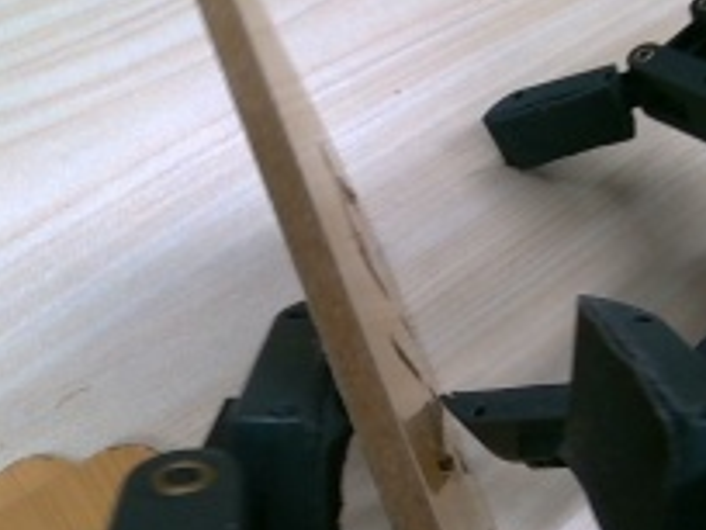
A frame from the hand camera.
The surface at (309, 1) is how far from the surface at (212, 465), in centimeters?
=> Straight line: 20.9 centimeters.
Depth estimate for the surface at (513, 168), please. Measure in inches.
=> That's 9.5 inches.
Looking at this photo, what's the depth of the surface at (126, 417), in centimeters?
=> It's 18.9 centimeters away.
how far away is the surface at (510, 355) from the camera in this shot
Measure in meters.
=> It's roughly 0.213 meters from the lens.
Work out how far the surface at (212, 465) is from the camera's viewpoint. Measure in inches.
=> Roughly 2.8 inches from the viewpoint.
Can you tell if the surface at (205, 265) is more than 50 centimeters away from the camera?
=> no
